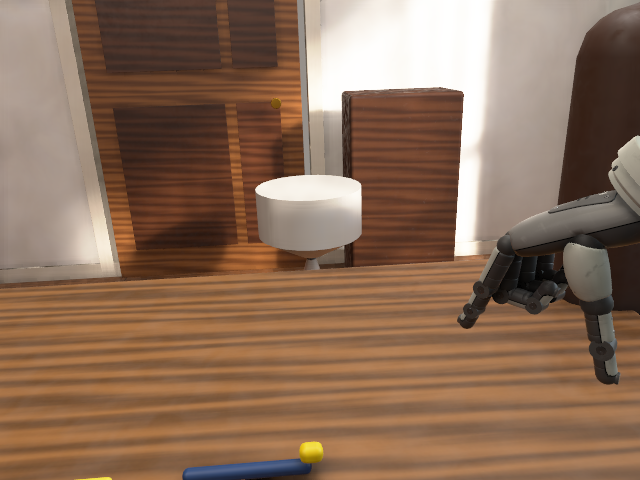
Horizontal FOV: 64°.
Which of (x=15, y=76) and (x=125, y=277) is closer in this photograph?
(x=15, y=76)

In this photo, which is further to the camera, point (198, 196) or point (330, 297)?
point (198, 196)

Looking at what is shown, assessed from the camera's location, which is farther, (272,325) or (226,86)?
(226,86)

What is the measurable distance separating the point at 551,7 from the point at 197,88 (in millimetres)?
1989

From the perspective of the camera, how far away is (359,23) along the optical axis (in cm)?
275.2

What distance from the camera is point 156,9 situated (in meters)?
2.60

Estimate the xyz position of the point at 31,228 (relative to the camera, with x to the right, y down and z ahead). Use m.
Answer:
(-1.695, -0.068, 2.995)

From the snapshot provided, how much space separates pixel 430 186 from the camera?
2.54 meters

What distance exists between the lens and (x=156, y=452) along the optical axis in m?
0.60

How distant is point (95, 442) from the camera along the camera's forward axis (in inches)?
24.22

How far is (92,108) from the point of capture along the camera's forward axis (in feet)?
9.05

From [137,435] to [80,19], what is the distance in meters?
2.61

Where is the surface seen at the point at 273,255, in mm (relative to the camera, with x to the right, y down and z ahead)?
(-285, 95, 3124)

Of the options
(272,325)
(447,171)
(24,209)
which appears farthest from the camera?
(24,209)

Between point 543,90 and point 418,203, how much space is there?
1.11m

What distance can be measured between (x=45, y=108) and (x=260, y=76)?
3.889 feet

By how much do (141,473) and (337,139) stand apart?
2.55 m

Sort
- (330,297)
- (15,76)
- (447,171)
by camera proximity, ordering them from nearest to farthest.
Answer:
(330,297) → (447,171) → (15,76)

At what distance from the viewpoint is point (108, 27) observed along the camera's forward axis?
2613 mm

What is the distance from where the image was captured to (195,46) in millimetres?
2674

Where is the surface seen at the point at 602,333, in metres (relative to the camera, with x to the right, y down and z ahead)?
(0.174, 0.058, 0.314)

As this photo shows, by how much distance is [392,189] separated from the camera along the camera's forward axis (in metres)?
2.54

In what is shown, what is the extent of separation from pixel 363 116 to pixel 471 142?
0.93 m
